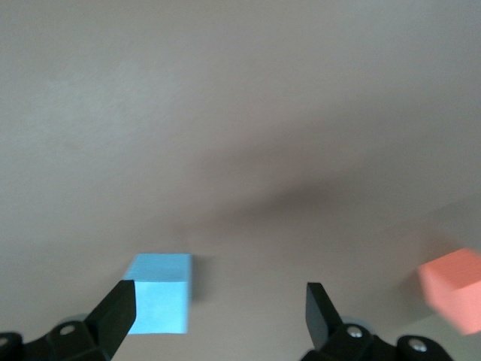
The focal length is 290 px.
Would turning the camera left reduce the error in centring the orange block at (449, 277)?
No
To carry something from the orange block at (449, 277) over to the blue block at (161, 274), which direction in the camera image does the arm travel, left or right?
Left
If you stood behind the camera looking the way it points, which hand would be on the side of the blue block at (161, 274): right or left?
Left
